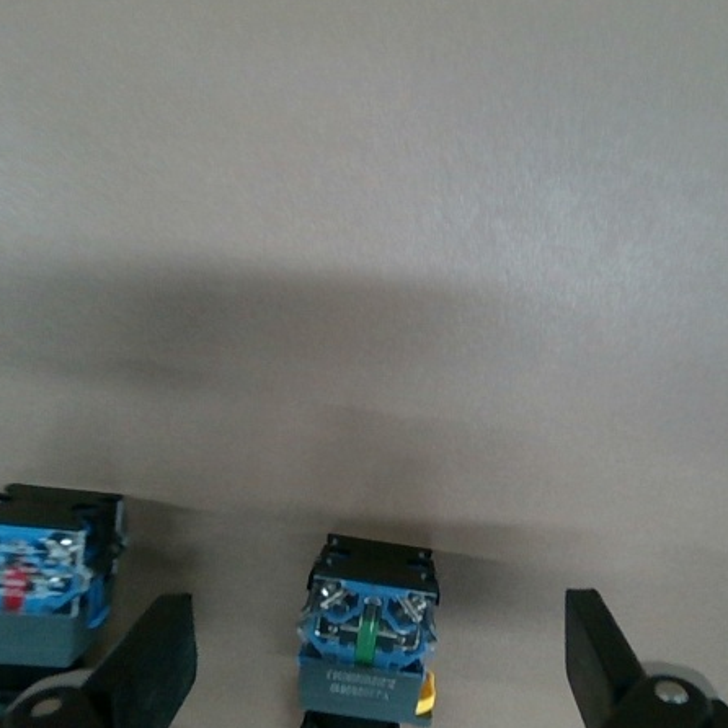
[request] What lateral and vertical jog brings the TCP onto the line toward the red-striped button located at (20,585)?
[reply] Left: 9.3 centimetres / up: 0.5 centimetres.
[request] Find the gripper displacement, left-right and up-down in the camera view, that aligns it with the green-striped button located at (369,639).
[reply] Left: 0.3 centimetres / down: 1.3 centimetres.
